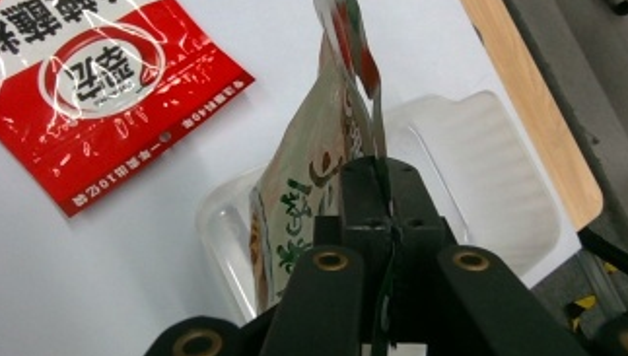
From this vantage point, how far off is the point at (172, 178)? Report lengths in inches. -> 12.1 in.
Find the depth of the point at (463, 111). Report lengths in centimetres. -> About 33.3 cm from the camera.
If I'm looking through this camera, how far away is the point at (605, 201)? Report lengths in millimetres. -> Depth: 1303 mm.
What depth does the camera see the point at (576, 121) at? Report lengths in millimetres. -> Estimated at 1336 mm.
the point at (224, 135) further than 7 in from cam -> Yes.
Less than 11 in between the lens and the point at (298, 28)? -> No.
